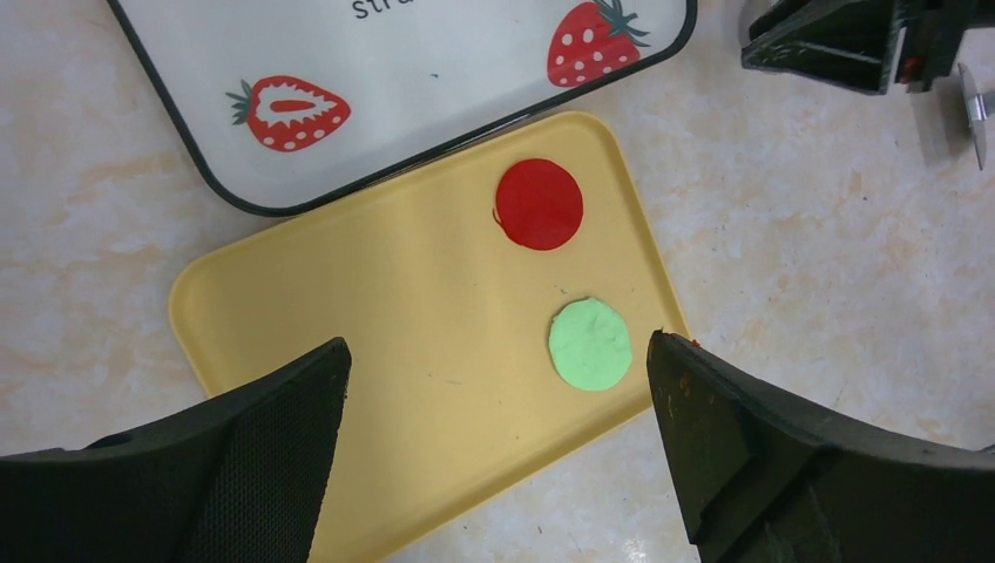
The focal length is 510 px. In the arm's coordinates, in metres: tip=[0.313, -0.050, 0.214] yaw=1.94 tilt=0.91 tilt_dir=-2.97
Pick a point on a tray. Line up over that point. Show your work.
Tray: pixel (396, 270)
Going straight down, the gripper lands at: (434, 314)
Error right in the picture: about -0.025 m
Error up in the picture: about 0.029 m
Picture right, in the arm's axes = (cos(yaw), sin(yaw)) = (cos(1.94), sin(1.94)) = (-0.361, 0.933)
Picture up, in the arm's axes = (-sin(yaw), cos(yaw)) = (-0.933, -0.361)
Move = error right * picture right + error up * picture up = -0.025 * (-0.361, 0.933) + 0.029 * (-0.933, -0.361) = (-0.018, -0.034) m
Goal = tip + move = (0.313, -0.050) + (-0.018, -0.034) = (0.295, -0.084) m
Length of the move = sqrt((-0.018)^2 + (-0.034)^2) = 0.038 m
Lined up before moving (within 0.02 m)? 0.038 >= 0.02, so no
